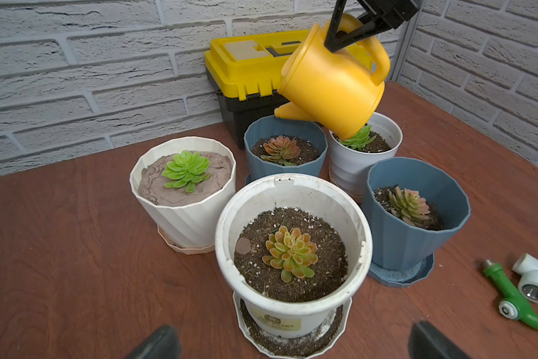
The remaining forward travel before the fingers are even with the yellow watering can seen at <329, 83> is 0.273m.
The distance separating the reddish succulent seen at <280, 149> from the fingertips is 0.337m.
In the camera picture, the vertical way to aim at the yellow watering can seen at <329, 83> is up.
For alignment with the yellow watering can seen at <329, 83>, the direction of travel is right.
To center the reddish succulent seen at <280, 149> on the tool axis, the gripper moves 0.026m left and 0.038m down.
